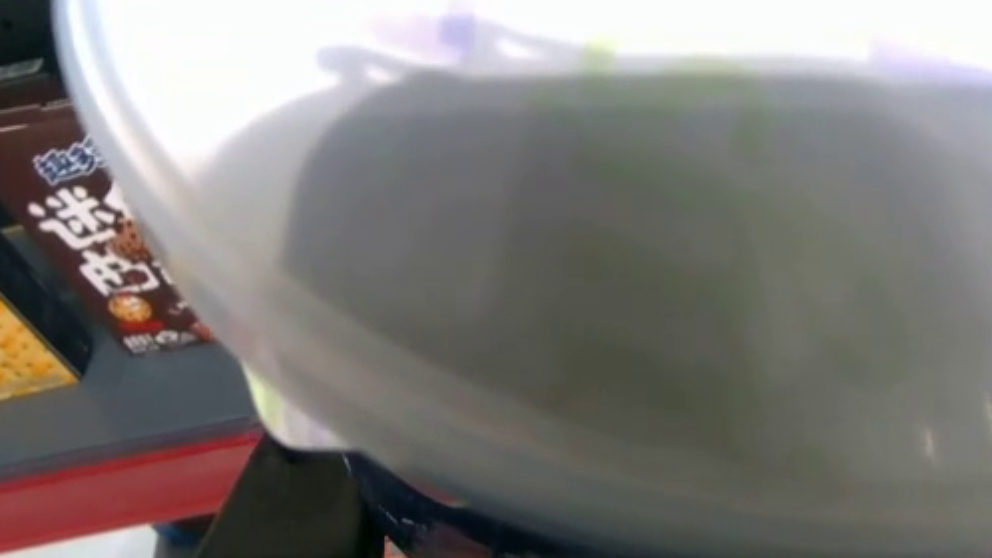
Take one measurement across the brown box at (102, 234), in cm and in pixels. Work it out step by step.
Actual size ~ 14.4 cm
Endpoints: (1, 111), (191, 344)
Apparent size = sqrt((191 - 1)**2 + (344 - 111)**2) = 301 px
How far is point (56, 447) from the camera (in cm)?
33.5
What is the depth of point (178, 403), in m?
0.345
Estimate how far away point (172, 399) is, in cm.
34.7
